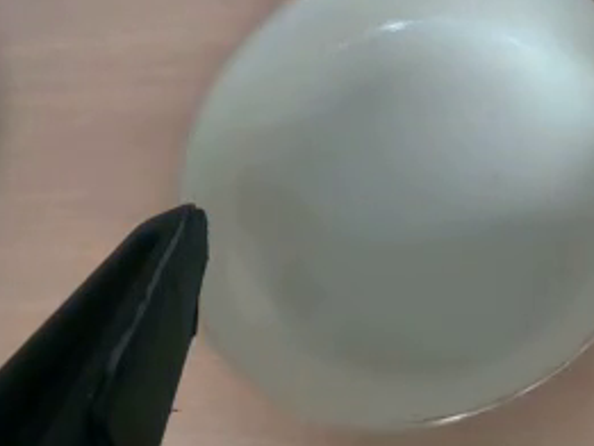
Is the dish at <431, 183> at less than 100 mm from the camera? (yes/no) no
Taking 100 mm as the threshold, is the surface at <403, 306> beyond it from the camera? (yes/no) yes
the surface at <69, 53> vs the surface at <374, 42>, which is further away the surface at <69, 53>
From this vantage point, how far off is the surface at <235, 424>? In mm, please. 226 mm
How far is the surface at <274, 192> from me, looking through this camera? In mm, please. 255 mm
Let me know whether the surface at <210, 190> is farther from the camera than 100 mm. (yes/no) yes
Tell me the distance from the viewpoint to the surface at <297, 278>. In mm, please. 238 mm
